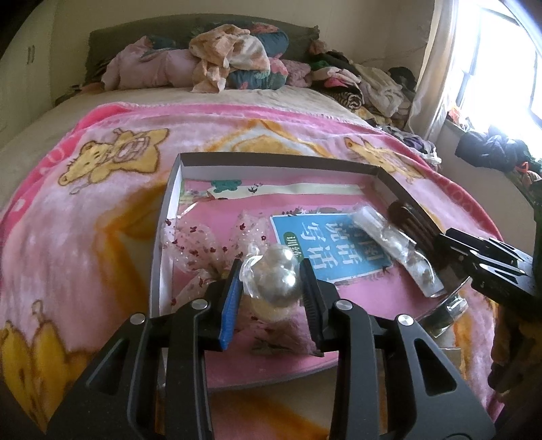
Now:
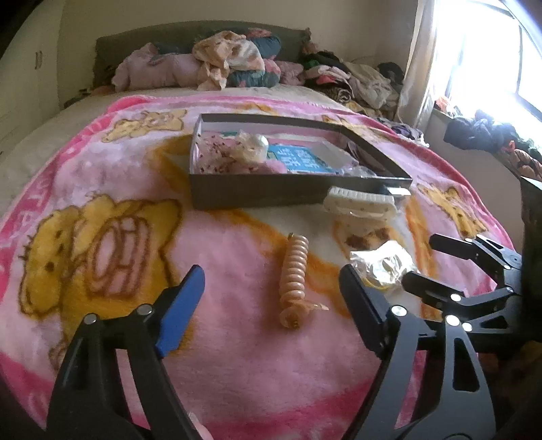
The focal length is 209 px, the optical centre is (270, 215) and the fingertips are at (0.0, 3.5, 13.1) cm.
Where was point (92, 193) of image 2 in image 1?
[39, 309]
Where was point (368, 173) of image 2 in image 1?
[425, 264]
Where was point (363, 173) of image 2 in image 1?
[418, 264]
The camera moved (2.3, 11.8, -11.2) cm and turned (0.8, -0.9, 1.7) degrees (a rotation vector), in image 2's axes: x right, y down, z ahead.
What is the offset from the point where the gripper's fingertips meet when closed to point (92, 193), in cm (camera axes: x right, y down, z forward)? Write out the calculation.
In image 1: (39, 309)
Lens distortion: too large to triangulate
Depth by eye ≈ 18.5 cm
Right of the camera ≈ -21.7 cm
Down from the camera ≈ -2.6 cm
From the fingertips = (right, down, depth) − fingertips = (-21.7, -2.6, 18.5) − (0.0, 3.5, 13.1) = (-21.7, -6.1, 5.4) cm
Would the fingertips close on that exact spot? no
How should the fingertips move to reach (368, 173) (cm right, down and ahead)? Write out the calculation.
In image 1: (425, 264)
Lens distortion: too large to triangulate
Depth by eye ≈ 28.9 cm
Right of the camera ≈ 14.9 cm
Down from the camera ≈ -6.4 cm
From the fingertips = (right, down, depth) − fingertips = (14.9, -6.4, 28.9) − (0.0, 3.5, 13.1) = (14.9, -9.9, 15.8) cm
Would the fingertips close on that exact spot? no
